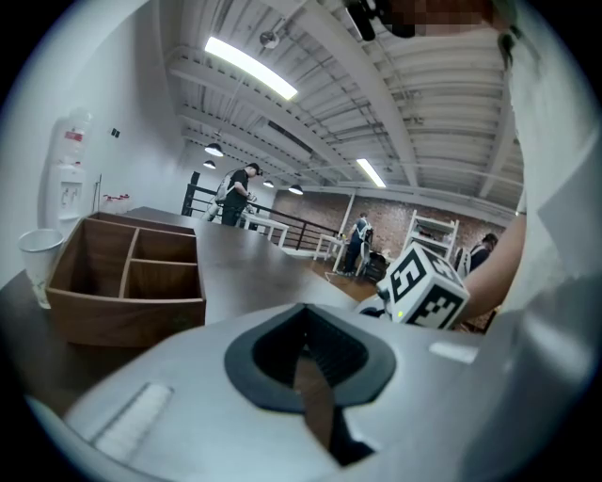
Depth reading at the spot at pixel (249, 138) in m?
3.29 metres.
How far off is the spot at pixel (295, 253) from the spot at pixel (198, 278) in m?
3.52 metres.
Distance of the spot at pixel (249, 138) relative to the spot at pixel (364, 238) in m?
3.88 metres.
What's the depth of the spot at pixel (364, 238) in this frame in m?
2.94 metres.
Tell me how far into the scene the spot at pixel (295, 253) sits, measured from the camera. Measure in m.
3.66 metres.
